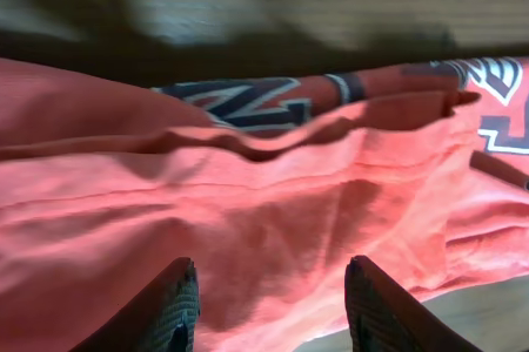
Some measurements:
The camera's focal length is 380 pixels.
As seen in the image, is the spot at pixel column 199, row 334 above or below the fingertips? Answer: The spot at pixel column 199, row 334 appears below the fingertips in the image.
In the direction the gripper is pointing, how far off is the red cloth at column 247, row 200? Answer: The red cloth at column 247, row 200: 39 millimeters.
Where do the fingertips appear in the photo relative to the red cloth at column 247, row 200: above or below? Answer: The fingertips appear below the red cloth at column 247, row 200 in the photo.
